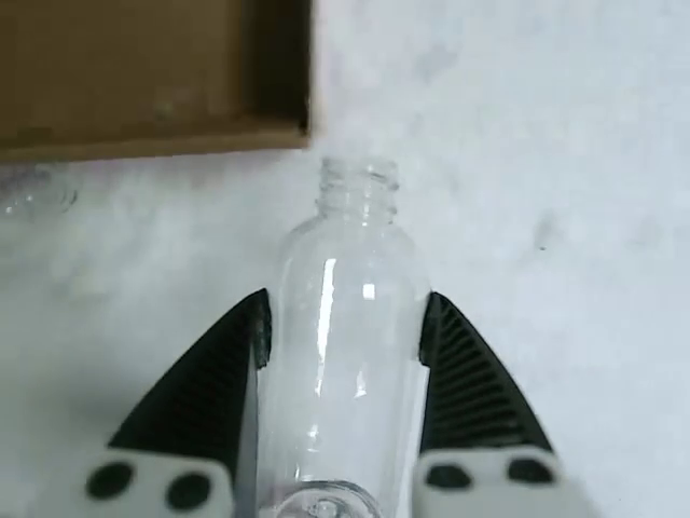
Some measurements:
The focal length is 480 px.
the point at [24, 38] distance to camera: 6.6 inches
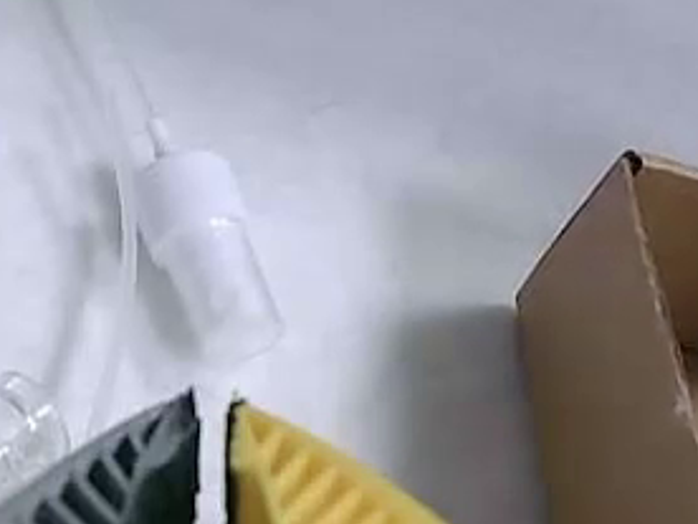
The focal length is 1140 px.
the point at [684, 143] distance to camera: 13.9 inches
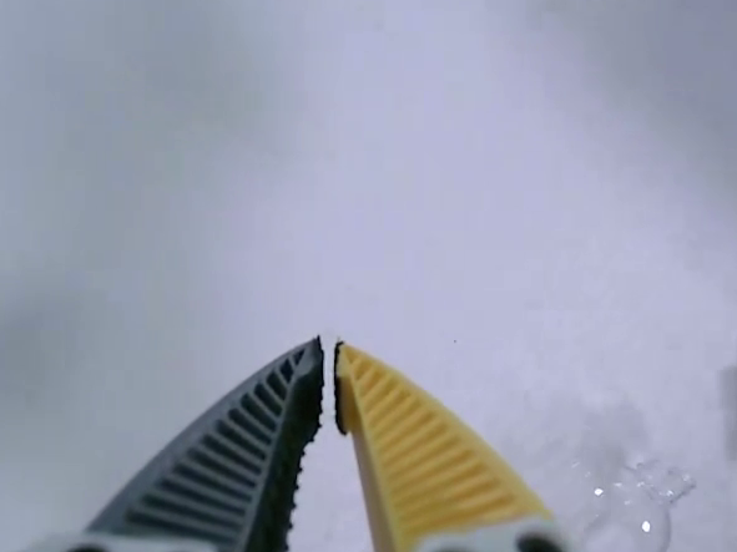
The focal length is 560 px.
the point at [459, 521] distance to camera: 3.3 inches
